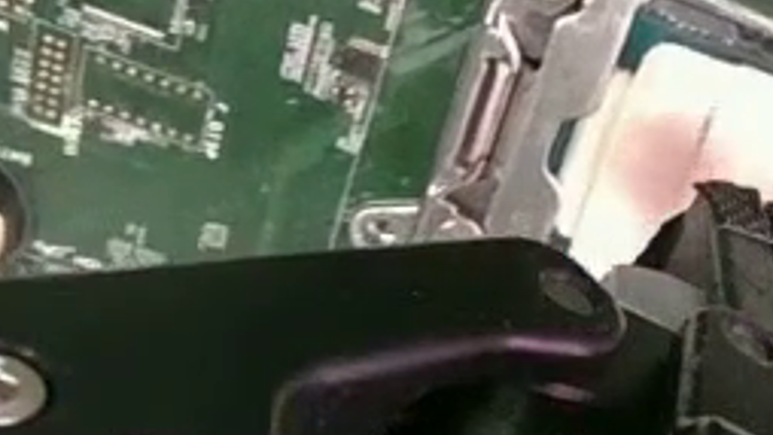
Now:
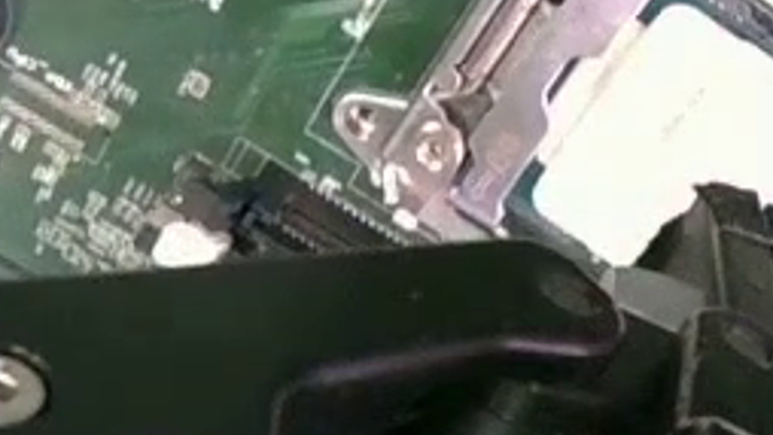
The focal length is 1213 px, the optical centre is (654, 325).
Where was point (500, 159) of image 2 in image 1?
hidden
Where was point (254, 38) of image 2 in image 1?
[257, 176]
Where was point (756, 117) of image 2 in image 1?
[769, 138]
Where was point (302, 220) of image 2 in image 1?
hidden
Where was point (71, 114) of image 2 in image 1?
hidden
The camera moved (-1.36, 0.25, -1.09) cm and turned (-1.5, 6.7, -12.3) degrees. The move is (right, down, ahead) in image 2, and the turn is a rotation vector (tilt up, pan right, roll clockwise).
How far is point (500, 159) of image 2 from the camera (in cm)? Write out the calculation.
Match in image 1: hidden, so can't triangulate
Estimated depth: about 19.6 cm
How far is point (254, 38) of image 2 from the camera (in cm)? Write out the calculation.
Match in image 1: (257, 176)
Lens distortion: small
Corrected for the turn = (257, 176) rotated by (1.5, -6.7, 12.3) degrees = (139, 35)
Shift in x = 139 - 254 = -115 px
Pixels from centre = 139 - 654 = -515 px
Depth = (focal length * move right - pixels from centre * move ahead) / shift = (1213 * (-1.36) - (-515) * (-1.09)) / (-115) = (-1649.68 - 561.35) / (-115) = -2211.03 / (-115) = 19.2 cm
